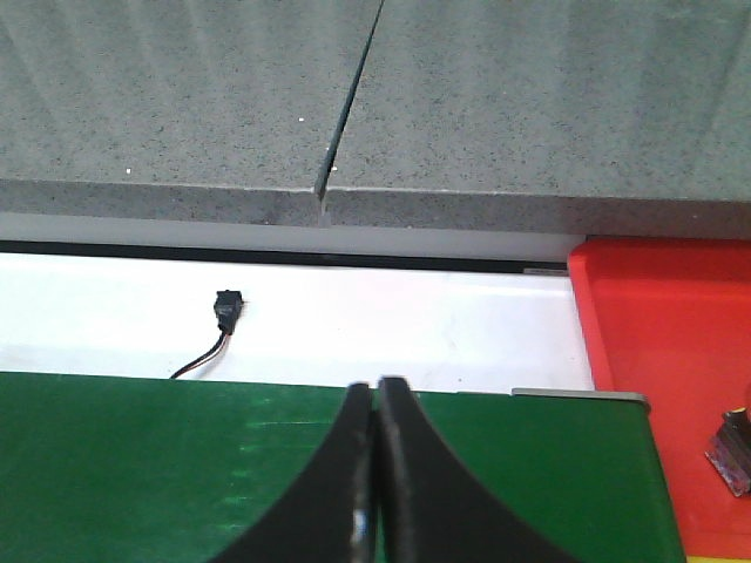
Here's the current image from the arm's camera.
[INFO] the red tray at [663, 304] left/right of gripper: right
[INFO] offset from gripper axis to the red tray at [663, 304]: right: 0.24 metres, then down: 0.13 metres
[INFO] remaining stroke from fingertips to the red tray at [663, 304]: 0.35 metres
